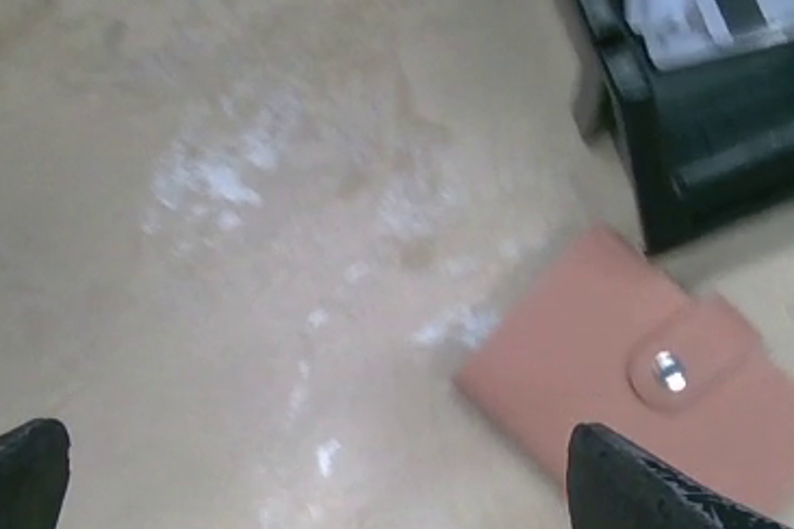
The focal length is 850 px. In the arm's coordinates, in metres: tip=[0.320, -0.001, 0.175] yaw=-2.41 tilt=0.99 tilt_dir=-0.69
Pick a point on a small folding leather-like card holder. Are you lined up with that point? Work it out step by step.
Small folding leather-like card holder: pixel (606, 343)
Going straight down, the gripper lands at: (434, 432)
Offset right in the image ≈ 0.059 m
Offset up in the image ≈ 0.030 m
Image right, in the arm's axes = (cos(yaw), sin(yaw)) = (cos(-2.41), sin(-2.41)) = (-0.744, -0.668)
Image up, in the arm's axes = (-sin(yaw), cos(yaw)) = (0.668, -0.744)
Move = offset right × image right + offset up × image up = 0.059 × (-0.744, -0.668) + 0.030 × (0.668, -0.744) = (-0.024, -0.062) m
Target = tip + move = (0.320, -0.001) + (-0.024, -0.062) = (0.296, -0.063) m
Length of the move = √((-0.024)² + (-0.062)²) = 0.066 m
Lined up (within 0.02 m)? 0.066 ≥ 0.02, so no
